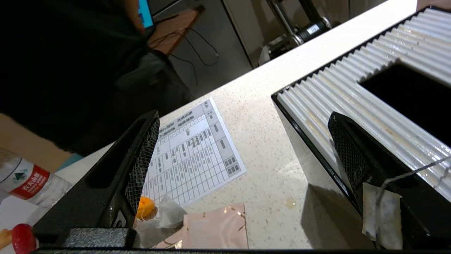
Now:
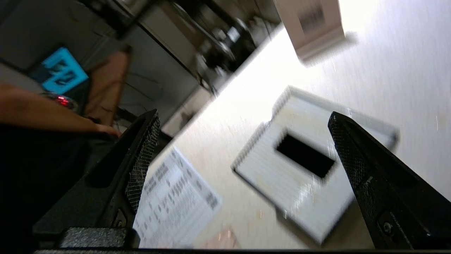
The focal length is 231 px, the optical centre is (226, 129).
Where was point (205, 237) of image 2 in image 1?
[206, 204]
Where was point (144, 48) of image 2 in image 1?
[215, 23]
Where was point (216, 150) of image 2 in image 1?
[259, 110]
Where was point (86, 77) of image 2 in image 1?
[151, 24]
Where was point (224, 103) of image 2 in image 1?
[289, 63]
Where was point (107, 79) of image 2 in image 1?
[169, 30]
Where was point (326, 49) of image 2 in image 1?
out of view
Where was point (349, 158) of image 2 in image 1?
on the gripper
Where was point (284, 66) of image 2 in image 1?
hidden
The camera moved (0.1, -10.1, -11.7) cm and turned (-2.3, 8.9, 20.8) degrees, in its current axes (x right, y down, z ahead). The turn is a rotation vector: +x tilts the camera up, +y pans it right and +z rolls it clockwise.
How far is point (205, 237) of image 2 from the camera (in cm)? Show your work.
Same point in image 1: (206, 204)
Lens distortion: small
With the camera's turn undone = (206, 204) rotated by (2.3, -8.9, -20.8) degrees = (197, 204)
Shift in y = 204 - 237 = -33 px
Pixels from centre = 204 - 129 = 75 px
Depth = (focal length · move down - pixels from centre · move ahead) / shift = (231 · (-10.1) - 75 · (-11.7)) / (-33) = (-2333.1 - (-877.5)) / (-33) = -1455.6 / (-33) = 44.1 cm
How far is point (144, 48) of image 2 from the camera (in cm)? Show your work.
Same point in image 1: (215, 23)
Lens distortion: small
With the camera's turn undone = (215, 23) rotated by (2.3, -8.9, -20.8) degrees = (138, 26)
Shift in y = 26 - 48 = -22 px
Pixels from centre = 26 - 129 = -103 px
Depth = (focal length · move down - pixels from centre · move ahead) / shift = (231 · (-10.1) - (-103) · (-11.7)) / (-22) = (-2333.1 - 1205.1) / (-22) = -3538.2 / (-22) = 160.8 cm
